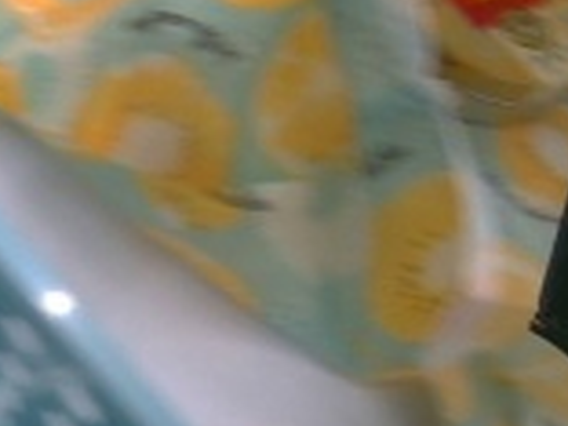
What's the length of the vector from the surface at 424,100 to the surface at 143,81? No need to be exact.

6 centimeters

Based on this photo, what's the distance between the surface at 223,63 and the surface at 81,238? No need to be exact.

7 centimeters

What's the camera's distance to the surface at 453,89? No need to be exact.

28 centimeters

